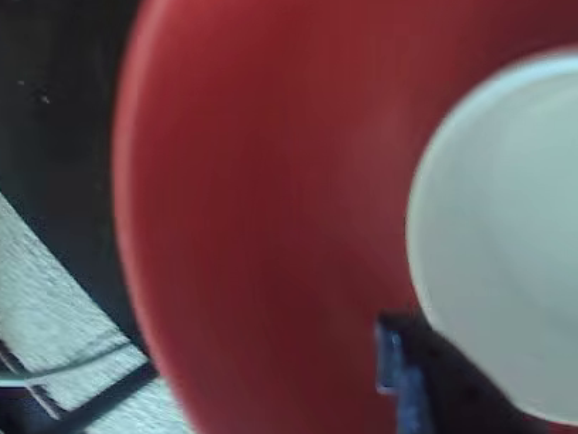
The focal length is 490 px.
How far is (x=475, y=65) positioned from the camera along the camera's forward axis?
0.165 m

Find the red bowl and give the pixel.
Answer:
(276, 165)

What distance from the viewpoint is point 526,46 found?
0.155 meters

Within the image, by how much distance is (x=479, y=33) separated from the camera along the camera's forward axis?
0.161 metres

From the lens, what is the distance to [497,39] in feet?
0.521
